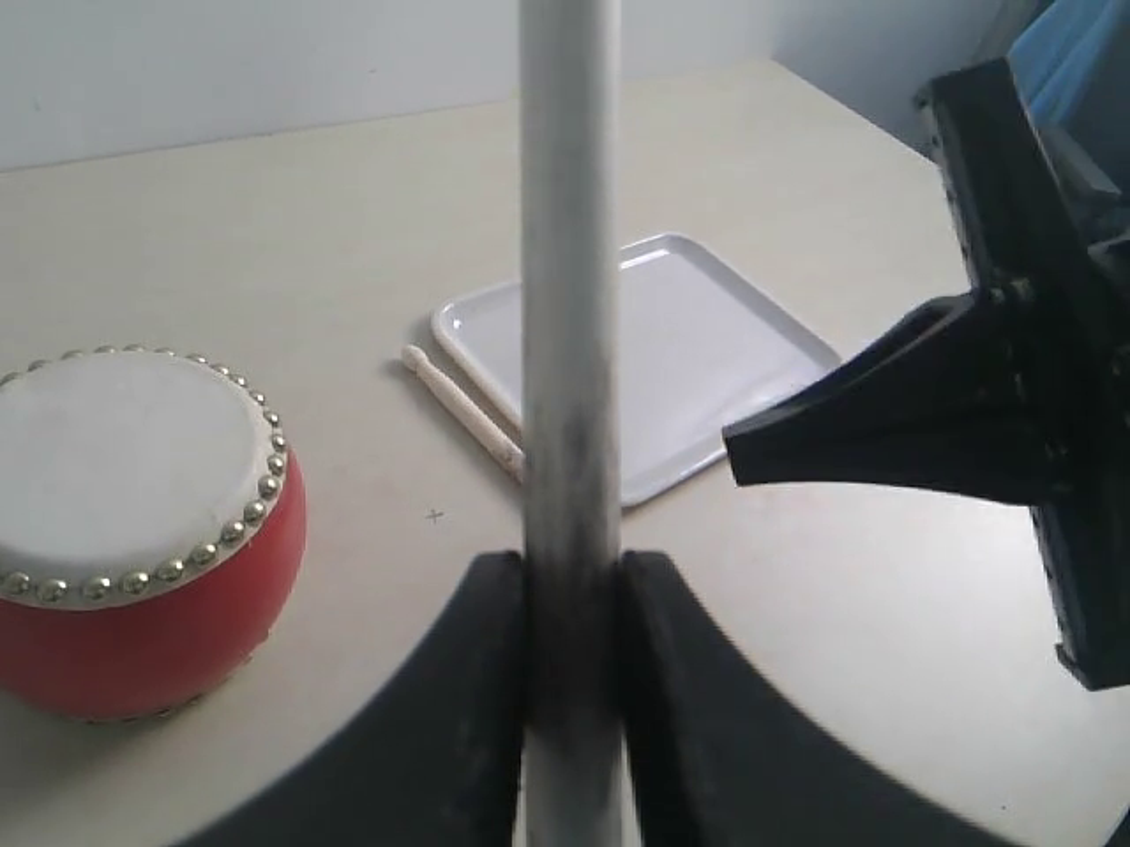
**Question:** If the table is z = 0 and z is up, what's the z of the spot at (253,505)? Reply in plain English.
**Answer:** It's 10.2 cm up.

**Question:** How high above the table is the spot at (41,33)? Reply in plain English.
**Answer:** Its height is 9.4 cm.

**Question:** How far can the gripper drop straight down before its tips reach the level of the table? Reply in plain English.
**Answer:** The drop is 27.3 cm.

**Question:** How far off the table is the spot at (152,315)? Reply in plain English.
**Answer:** Its height is 0.0 cm.

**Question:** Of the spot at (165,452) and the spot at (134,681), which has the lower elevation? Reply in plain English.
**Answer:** It's the spot at (134,681).

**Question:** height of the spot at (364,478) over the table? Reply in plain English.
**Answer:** It's 0.0 cm up.

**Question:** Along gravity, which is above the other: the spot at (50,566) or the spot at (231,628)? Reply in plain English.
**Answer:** It's the spot at (50,566).

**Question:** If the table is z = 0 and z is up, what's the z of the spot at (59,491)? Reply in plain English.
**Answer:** It's 10.7 cm up.

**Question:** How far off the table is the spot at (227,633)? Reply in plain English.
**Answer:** It's 5.9 cm up.

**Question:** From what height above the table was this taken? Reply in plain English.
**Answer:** It's 37.6 cm up.

